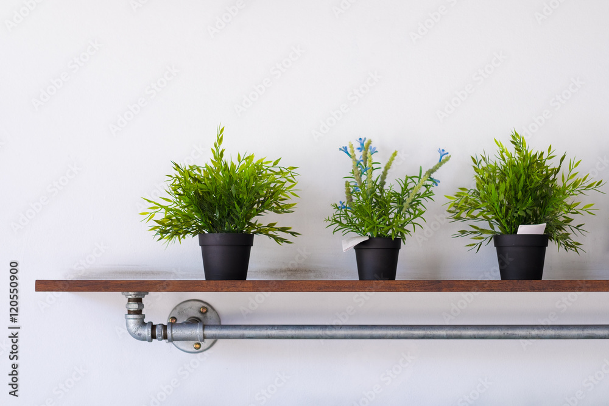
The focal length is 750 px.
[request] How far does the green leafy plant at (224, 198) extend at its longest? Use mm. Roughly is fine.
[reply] 249
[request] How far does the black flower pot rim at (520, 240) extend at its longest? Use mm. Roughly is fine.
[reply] 87
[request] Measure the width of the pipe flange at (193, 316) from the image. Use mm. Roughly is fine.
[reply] 87
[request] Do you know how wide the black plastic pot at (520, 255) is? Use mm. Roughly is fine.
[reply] 75
